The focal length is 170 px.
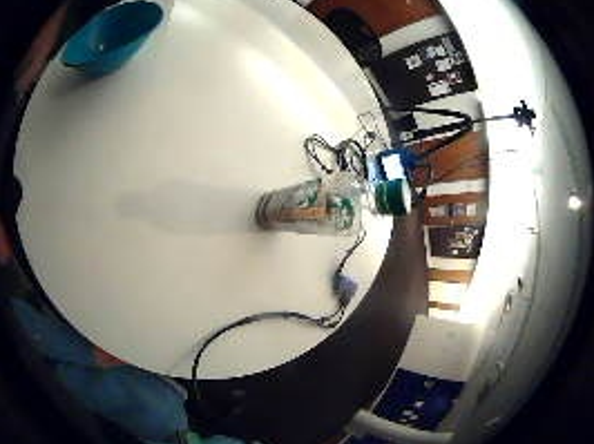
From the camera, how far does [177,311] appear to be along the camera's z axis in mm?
187

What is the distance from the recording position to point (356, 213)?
162mm

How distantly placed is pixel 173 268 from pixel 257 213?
155mm

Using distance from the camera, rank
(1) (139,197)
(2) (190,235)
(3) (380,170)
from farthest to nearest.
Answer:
(3) (380,170) → (2) (190,235) → (1) (139,197)

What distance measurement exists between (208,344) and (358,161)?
2.021 ft

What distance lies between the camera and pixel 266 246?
0.300m

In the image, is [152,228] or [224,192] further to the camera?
[224,192]

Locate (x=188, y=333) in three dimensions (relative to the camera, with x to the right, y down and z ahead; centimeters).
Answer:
(-15.7, 17.0, 19.2)

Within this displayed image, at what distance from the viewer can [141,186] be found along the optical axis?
152 millimetres

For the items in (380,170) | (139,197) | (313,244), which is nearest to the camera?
(139,197)

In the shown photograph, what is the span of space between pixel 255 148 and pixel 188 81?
16.6 centimetres

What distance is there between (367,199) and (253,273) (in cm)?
21.8

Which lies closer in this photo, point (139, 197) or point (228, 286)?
point (139, 197)

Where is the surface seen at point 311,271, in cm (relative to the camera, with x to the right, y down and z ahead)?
(3.4, 11.4, 38.4)

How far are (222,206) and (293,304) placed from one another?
0.252 metres

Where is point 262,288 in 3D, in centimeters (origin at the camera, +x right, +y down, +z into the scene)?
(-6.2, 12.3, 29.4)

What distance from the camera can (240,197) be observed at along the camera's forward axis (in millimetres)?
258

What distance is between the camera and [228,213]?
24.5 cm

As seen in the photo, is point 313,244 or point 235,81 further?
point 313,244

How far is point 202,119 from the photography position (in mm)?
204

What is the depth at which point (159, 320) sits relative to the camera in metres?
0.166

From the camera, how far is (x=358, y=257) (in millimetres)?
522

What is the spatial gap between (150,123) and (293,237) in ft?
1.037
